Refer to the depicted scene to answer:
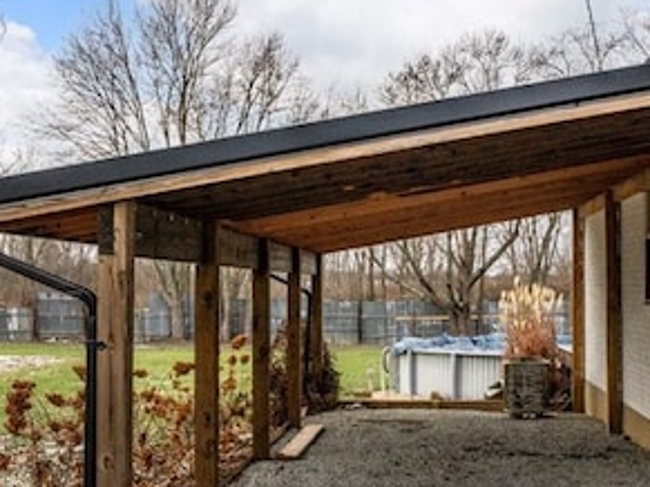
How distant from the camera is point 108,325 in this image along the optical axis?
444cm

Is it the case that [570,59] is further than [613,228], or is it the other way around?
[570,59]

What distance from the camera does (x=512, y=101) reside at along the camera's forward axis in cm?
442

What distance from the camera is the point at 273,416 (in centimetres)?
1076

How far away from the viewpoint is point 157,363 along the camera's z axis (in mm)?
21581

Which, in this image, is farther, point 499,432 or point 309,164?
point 499,432

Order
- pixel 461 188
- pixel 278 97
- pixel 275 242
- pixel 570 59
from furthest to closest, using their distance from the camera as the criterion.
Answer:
pixel 278 97 → pixel 570 59 → pixel 275 242 → pixel 461 188

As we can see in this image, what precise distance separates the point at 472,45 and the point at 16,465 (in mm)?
18077

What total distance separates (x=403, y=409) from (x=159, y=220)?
7.93 meters

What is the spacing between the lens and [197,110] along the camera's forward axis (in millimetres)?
29130

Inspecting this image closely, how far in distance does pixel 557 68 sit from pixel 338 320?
9676 millimetres

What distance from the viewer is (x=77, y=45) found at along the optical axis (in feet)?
95.7

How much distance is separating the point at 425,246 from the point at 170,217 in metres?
20.1

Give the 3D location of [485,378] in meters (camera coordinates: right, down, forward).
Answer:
(2.39, 2.00, 13.96)

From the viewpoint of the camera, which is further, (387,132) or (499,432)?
(499,432)

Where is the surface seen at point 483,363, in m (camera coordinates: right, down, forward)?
(2.35, 1.77, 13.96)

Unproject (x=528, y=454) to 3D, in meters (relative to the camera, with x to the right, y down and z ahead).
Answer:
(1.93, 2.00, 8.85)

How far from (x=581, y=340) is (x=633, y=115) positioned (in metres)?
7.84

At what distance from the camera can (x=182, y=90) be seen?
95.0 ft

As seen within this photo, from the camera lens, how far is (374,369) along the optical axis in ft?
66.8

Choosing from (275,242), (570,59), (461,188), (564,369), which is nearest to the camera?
(461,188)

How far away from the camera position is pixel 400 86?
80.1 feet

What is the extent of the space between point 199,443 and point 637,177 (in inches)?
189
